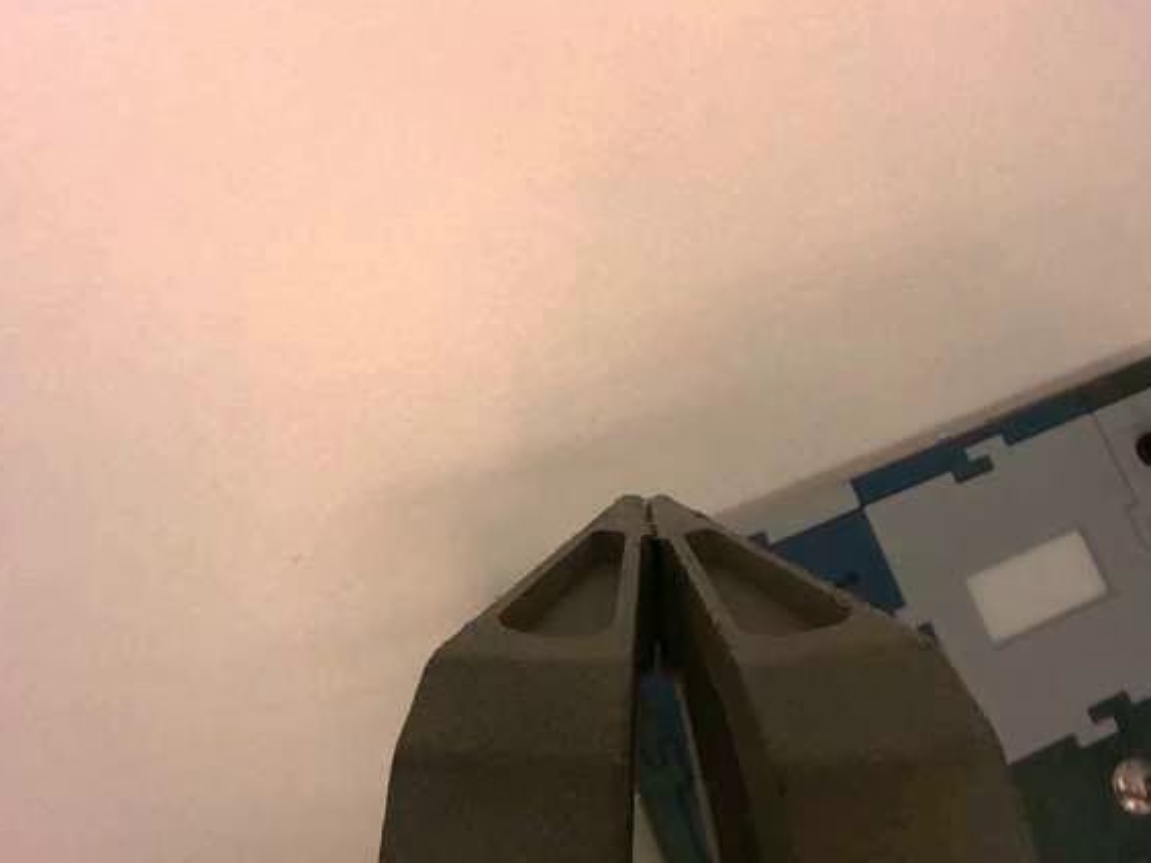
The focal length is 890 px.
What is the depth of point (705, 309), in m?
0.435
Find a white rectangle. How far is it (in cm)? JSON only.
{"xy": [1045, 578], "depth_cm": 32.3}
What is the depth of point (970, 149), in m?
0.466
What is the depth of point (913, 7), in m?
0.487
